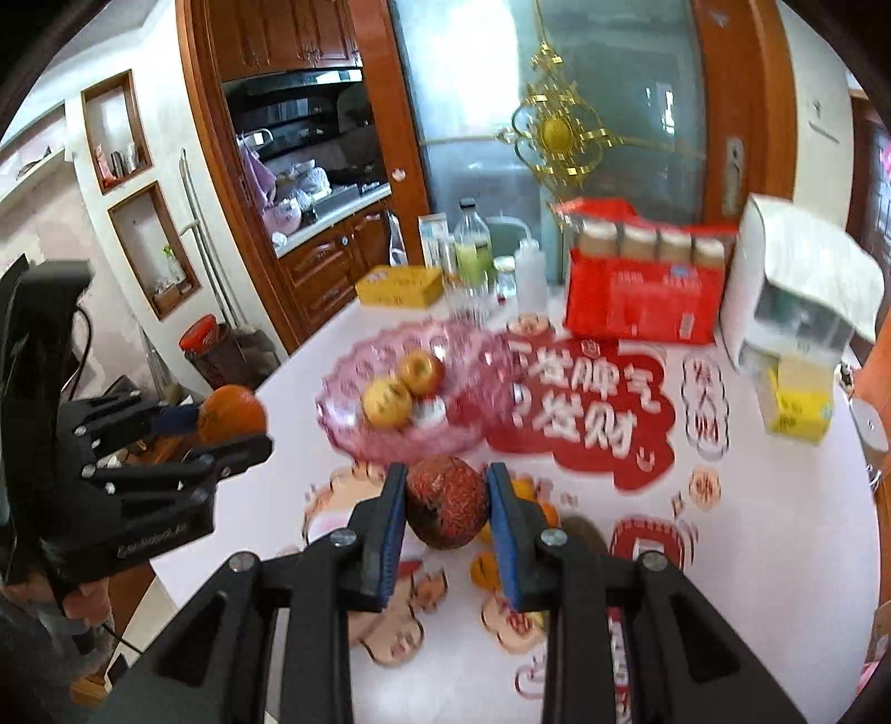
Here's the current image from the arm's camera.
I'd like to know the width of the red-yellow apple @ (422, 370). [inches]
Approximately 2.2 inches.
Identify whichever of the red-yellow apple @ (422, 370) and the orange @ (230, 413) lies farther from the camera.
The red-yellow apple.
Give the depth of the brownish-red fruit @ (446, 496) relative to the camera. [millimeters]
Approximately 98 millimeters.
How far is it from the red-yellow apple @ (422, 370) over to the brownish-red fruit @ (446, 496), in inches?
Approximately 15.0 inches.
